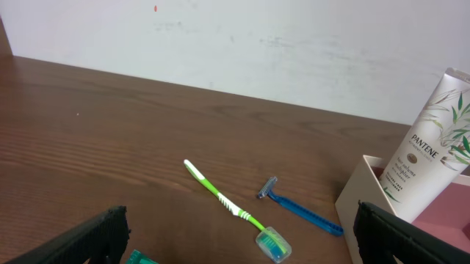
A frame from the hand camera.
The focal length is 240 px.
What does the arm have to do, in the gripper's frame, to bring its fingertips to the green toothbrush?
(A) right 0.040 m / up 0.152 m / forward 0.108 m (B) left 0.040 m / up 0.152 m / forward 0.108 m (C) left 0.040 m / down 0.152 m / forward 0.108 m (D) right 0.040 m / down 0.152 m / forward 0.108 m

(D)

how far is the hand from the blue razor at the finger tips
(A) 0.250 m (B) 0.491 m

(A)

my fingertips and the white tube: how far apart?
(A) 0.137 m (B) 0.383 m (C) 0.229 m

(C)

